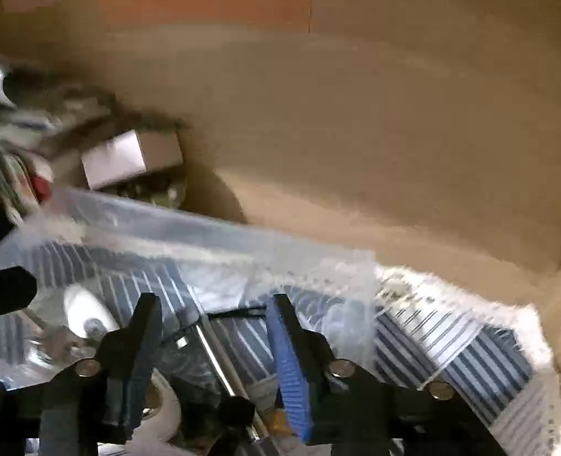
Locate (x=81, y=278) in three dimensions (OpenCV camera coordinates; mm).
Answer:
(-175, 46, 262)

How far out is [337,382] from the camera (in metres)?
0.08

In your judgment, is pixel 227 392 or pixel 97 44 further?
pixel 97 44

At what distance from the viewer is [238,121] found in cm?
30.0

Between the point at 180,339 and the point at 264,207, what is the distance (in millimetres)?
164

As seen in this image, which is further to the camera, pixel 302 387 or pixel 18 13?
pixel 18 13

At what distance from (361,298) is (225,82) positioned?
0.693ft

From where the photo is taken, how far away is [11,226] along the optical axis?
0.29m

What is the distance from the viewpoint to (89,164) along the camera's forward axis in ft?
0.90

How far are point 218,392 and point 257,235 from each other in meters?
0.11

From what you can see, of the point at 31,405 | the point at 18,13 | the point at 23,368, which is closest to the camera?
the point at 31,405

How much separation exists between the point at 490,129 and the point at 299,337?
0.819 ft

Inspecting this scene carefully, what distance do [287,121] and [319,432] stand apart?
26.0 centimetres

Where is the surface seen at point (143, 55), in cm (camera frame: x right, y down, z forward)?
(-12.5, -16.7, 27.8)

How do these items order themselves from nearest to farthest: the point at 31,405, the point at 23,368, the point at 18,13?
the point at 31,405 < the point at 23,368 < the point at 18,13

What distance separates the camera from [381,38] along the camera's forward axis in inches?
8.87

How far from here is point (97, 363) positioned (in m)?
0.07

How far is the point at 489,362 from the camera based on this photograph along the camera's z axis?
0.23m

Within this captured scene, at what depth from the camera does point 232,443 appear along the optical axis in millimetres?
174

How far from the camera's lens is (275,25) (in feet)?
0.79

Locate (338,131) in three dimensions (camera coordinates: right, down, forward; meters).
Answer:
(0.052, -0.081, 0.282)

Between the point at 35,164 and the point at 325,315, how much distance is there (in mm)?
293
